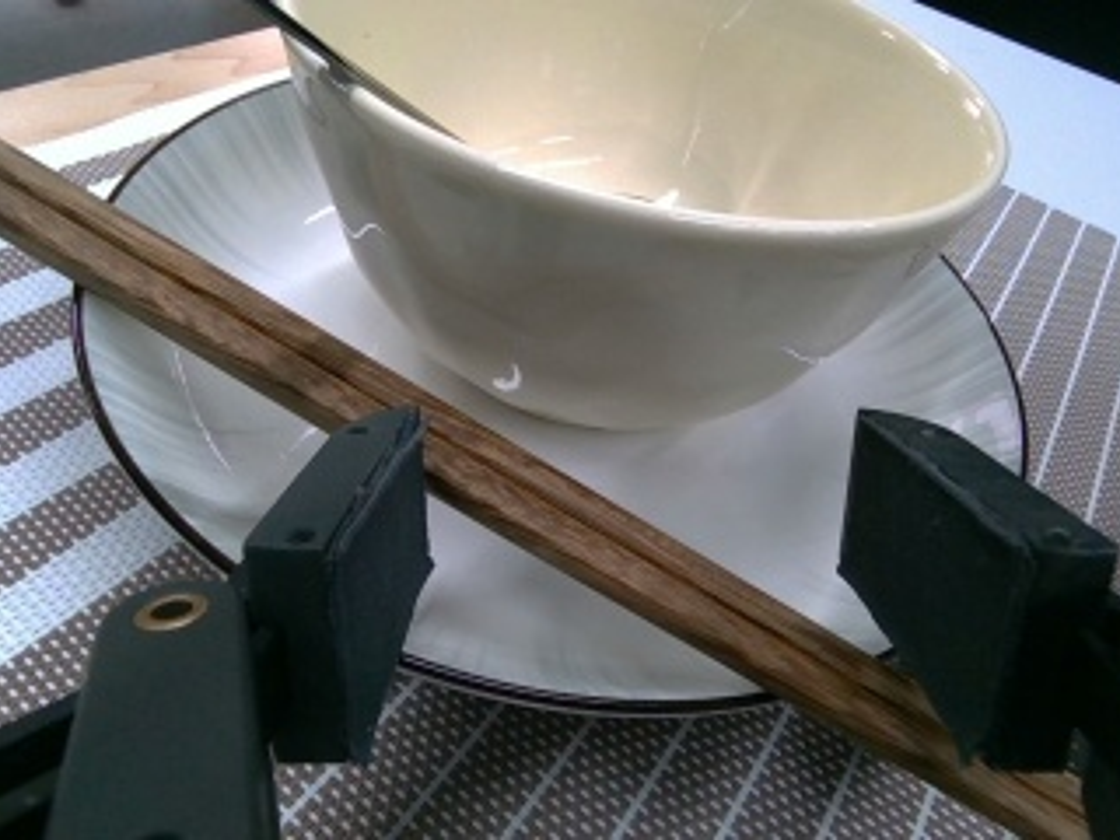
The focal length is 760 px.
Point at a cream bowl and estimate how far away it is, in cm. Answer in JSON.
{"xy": [712, 166], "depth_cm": 18.3}
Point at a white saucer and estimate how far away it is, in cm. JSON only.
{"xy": [733, 481], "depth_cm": 15.3}
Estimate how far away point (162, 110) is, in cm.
21.8
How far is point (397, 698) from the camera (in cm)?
11.9
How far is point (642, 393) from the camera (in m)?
0.124
